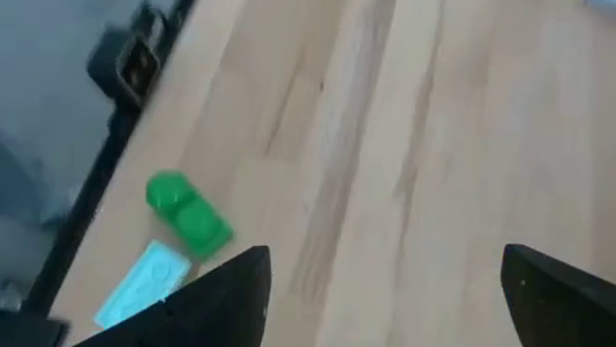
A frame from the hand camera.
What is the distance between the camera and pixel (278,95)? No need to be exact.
15 inches
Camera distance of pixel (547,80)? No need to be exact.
15 inches
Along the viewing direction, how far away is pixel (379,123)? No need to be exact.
14 inches
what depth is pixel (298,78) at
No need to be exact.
15 inches
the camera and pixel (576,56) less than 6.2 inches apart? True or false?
false
